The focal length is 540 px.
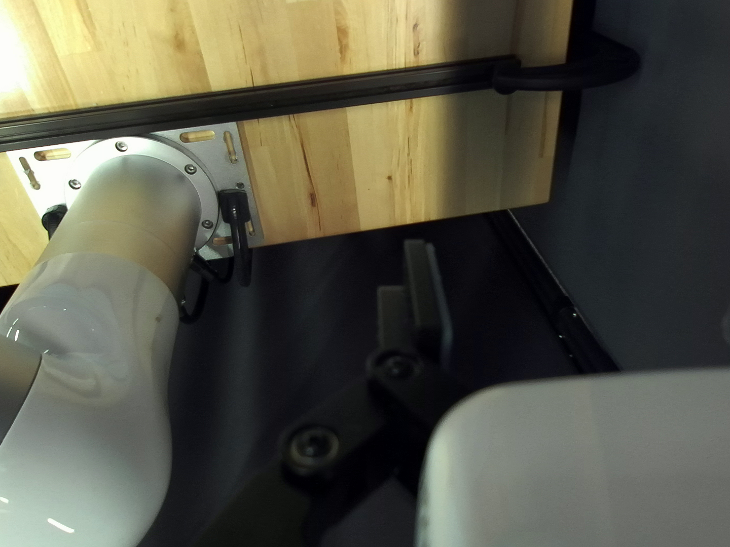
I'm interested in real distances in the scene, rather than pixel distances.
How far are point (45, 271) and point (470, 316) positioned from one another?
0.52m

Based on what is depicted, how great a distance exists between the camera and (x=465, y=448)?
7.1 cm

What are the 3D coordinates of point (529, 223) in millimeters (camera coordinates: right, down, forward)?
(222, -67, 726)

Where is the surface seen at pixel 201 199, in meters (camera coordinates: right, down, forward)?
(-0.143, -0.065, 0.469)

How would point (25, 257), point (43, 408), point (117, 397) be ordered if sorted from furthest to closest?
point (25, 257) > point (117, 397) > point (43, 408)

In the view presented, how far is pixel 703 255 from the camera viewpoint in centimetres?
43.3

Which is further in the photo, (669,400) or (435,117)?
(435,117)

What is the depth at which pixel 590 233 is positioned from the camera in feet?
1.92

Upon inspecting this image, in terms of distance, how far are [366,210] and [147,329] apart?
0.847 feet

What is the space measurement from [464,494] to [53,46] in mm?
457

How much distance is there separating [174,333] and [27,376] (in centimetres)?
10.6

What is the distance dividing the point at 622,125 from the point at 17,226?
0.56 metres

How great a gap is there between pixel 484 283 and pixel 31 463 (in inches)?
24.23

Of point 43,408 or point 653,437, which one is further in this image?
point 43,408

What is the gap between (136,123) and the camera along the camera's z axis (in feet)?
1.43

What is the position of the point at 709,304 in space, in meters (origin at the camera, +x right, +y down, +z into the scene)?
(0.279, 0.025, 0.436)

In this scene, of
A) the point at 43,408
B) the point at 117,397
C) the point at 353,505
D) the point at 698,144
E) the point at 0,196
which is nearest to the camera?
the point at 353,505

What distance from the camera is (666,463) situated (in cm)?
6.6

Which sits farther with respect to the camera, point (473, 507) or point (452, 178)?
point (452, 178)

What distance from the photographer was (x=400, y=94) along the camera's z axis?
44.4 centimetres

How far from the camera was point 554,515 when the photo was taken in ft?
0.20

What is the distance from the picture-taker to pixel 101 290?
0.31m

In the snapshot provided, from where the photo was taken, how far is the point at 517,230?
772mm
